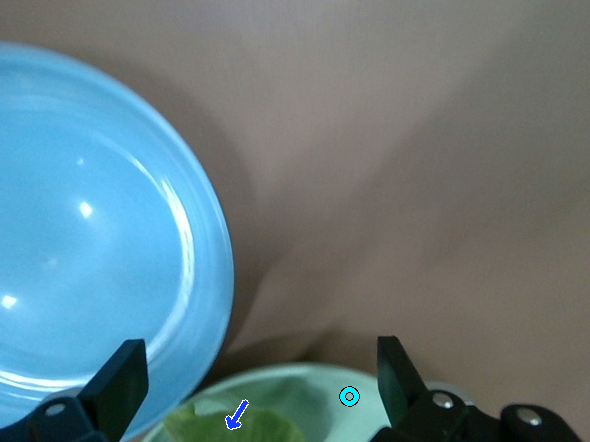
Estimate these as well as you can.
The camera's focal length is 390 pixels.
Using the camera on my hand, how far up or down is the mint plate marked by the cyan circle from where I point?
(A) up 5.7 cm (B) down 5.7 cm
B
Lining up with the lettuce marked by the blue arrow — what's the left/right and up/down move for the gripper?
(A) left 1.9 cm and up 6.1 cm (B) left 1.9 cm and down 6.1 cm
B
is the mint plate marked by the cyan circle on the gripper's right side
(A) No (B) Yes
B
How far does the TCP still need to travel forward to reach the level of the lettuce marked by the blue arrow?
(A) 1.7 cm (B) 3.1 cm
B
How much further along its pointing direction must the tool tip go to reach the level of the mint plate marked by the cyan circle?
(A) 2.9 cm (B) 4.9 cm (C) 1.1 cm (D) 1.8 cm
B
